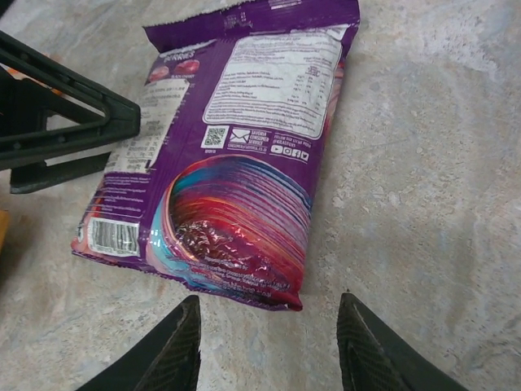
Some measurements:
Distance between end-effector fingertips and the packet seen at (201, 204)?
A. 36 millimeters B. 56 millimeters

B. 56 millimeters

